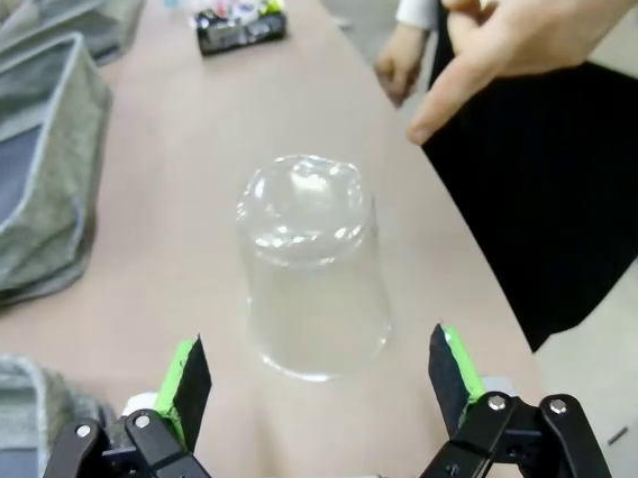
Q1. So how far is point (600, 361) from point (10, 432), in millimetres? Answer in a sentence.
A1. The 3D distance between point (600, 361) and point (10, 432) comes to 1499 mm.

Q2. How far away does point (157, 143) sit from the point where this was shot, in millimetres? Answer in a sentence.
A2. The z-distance from the camera to point (157, 143) is 366 mm.

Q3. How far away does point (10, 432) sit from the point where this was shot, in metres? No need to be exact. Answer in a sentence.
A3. From the viewpoint of this photo, point (10, 432) is 0.19 m away.

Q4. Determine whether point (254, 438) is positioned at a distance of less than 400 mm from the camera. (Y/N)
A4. Y.

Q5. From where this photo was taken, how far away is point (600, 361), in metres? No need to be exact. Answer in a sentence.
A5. Seen from the camera, point (600, 361) lies at a depth of 1.11 m.

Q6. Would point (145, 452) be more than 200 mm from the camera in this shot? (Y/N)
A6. N.

